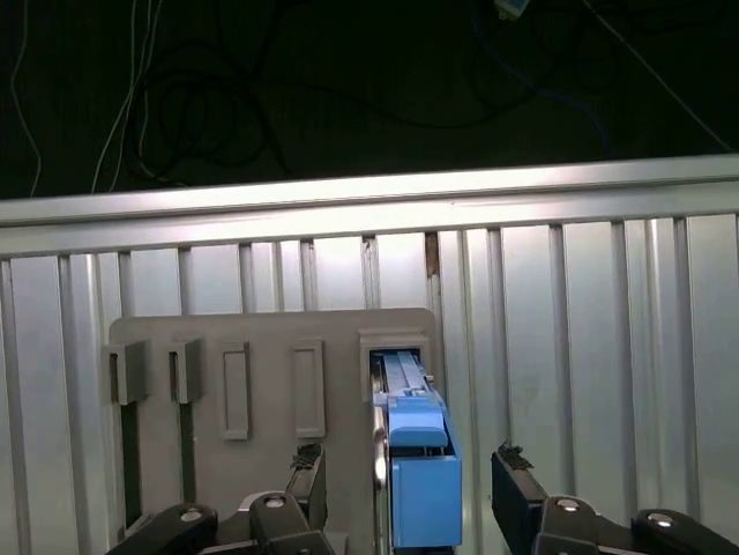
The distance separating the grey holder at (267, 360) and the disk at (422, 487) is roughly 17 centimeters.
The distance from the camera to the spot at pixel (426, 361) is 25 centimeters.
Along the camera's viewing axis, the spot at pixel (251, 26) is 111 centimeters out.
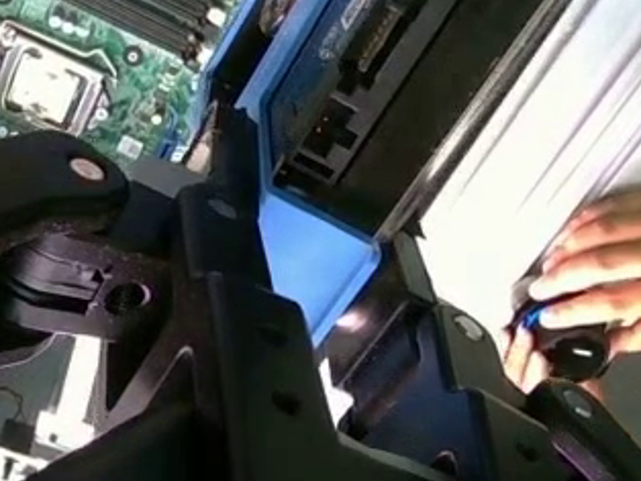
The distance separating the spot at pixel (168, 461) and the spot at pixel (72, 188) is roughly 4 centimeters.
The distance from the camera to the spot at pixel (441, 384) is 11 centimeters.
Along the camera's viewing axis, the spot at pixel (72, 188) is 10 centimeters out.
